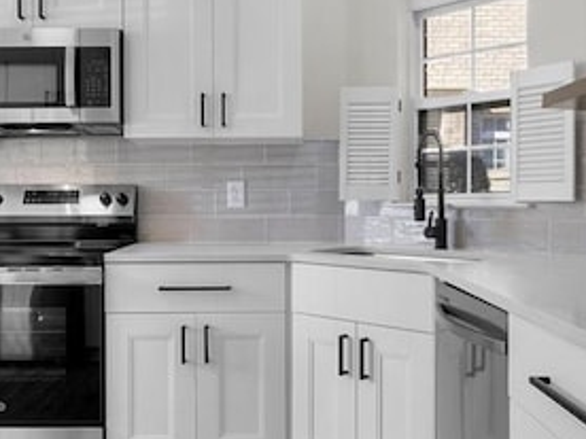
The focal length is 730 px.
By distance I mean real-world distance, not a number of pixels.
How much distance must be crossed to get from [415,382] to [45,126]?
189 centimetres

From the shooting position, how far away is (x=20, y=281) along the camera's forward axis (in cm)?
274

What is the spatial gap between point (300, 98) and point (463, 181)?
2.58 ft

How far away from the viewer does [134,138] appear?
310 cm

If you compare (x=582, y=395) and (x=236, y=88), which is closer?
(x=582, y=395)

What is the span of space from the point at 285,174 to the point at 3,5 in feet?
4.69

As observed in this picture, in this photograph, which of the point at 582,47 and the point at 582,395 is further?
the point at 582,47

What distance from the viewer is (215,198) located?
341 centimetres

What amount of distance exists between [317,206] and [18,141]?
1.43 meters

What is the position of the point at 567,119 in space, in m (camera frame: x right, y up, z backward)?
(0.94, 0.34, -2.47)

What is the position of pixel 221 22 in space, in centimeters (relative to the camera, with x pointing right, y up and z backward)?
(-30, 83, -303)

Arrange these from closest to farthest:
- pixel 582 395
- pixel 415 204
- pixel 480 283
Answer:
pixel 582 395, pixel 480 283, pixel 415 204

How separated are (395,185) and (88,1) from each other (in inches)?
60.5

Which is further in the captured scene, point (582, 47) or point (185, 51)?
point (185, 51)

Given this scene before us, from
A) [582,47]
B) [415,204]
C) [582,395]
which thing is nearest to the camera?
[582,395]

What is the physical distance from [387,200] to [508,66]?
76cm

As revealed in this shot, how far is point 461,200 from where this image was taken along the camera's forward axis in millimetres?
3029

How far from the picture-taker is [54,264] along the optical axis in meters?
2.76

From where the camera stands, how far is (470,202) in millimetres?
2988

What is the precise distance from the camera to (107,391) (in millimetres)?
2789

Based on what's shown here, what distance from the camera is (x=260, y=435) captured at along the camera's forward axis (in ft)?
9.23

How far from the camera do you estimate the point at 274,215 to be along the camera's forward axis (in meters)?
3.42

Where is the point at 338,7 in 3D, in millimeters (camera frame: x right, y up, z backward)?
(216, 1009, -3424)
